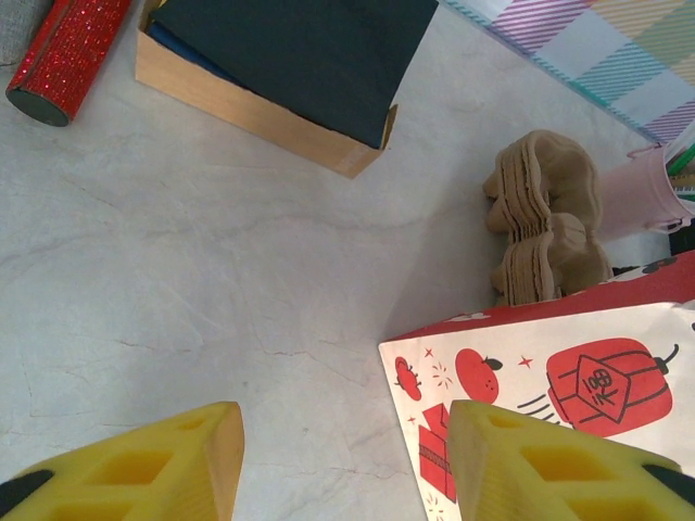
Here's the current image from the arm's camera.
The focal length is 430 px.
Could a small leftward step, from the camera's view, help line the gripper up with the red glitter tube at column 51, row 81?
yes
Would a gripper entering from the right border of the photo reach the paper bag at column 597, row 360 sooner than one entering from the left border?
yes
